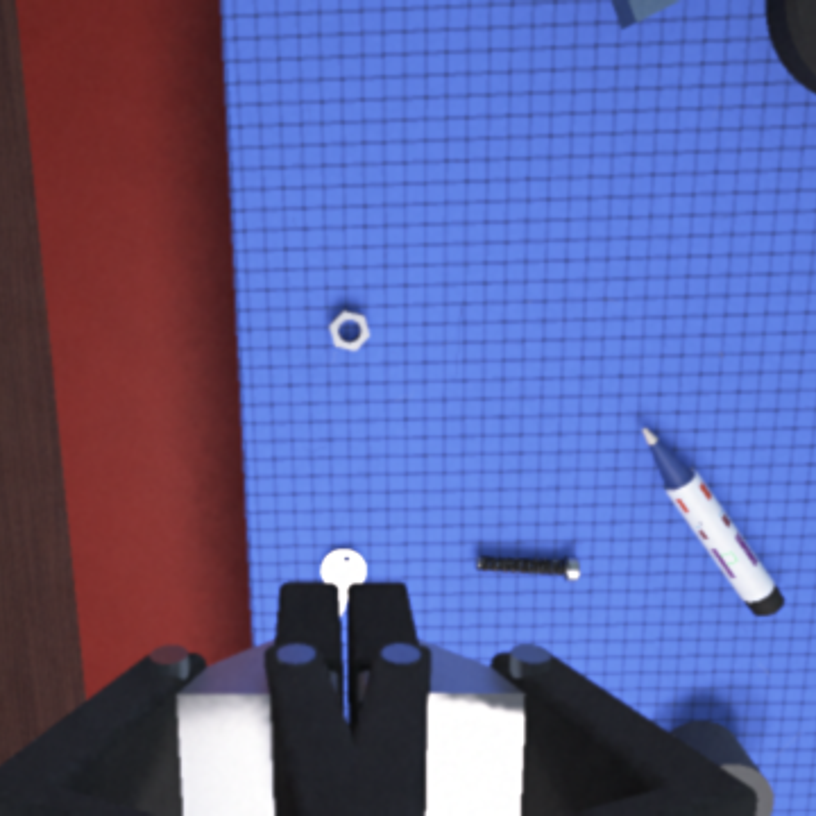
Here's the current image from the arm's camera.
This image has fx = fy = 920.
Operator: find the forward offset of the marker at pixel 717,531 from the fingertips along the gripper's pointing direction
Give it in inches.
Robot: 10.9 in more.
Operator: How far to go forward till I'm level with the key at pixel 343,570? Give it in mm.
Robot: Still 291 mm.
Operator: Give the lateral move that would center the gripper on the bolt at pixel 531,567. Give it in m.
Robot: That's 0.098 m right.
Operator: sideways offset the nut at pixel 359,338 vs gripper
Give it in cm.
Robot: 1.5 cm right, roughly.
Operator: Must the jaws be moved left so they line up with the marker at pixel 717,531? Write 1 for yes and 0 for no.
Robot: 0
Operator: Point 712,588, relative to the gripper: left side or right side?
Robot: Right.
